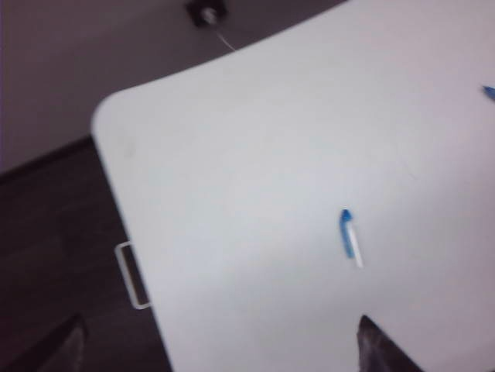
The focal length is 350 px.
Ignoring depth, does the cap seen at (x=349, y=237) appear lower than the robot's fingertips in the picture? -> no
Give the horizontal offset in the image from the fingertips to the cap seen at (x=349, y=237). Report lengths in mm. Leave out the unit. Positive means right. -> +113
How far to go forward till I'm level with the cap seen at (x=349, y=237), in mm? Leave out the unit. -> 249
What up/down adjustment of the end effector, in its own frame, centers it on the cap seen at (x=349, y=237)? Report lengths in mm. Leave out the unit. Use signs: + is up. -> -158
